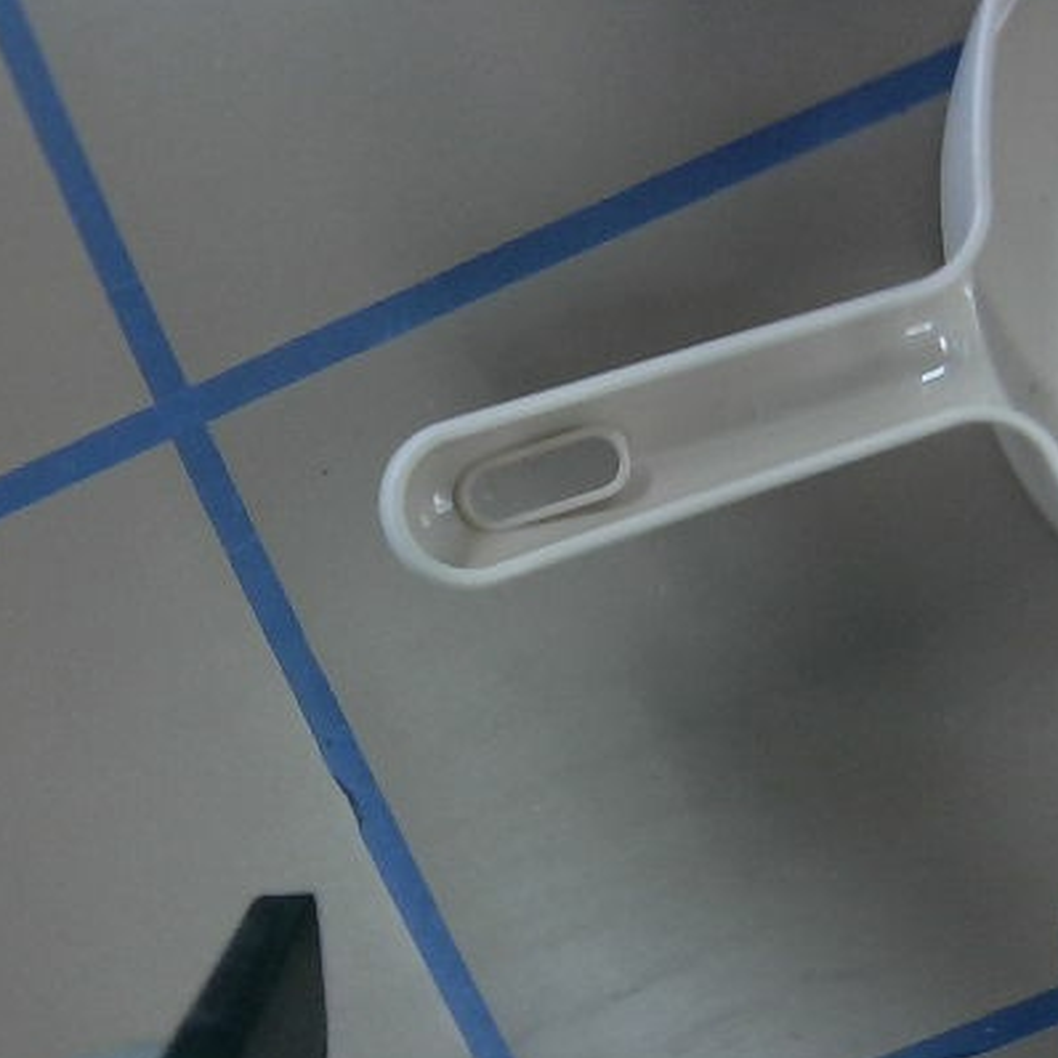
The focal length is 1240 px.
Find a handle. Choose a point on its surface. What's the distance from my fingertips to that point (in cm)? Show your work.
Where the fingertips would meet: at (693, 904), depth ≈ 15.9 cm
Handle: at (525, 485), depth ≈ 24.5 cm
Ahead = object depth - fingertip depth = 24.5 - 15.9 = 8.6 cm
Right of the fingertips ≈ -2.7 cm
Down from the fingertips ≈ -6.2 cm
Distance = √(ahead² + right² + down²) = √(8.6² + (-2.7)² + (-6.2)²) = 10.9 cm
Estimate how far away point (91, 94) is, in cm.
30.7
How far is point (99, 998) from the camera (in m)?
0.339
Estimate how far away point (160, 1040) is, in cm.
33.9
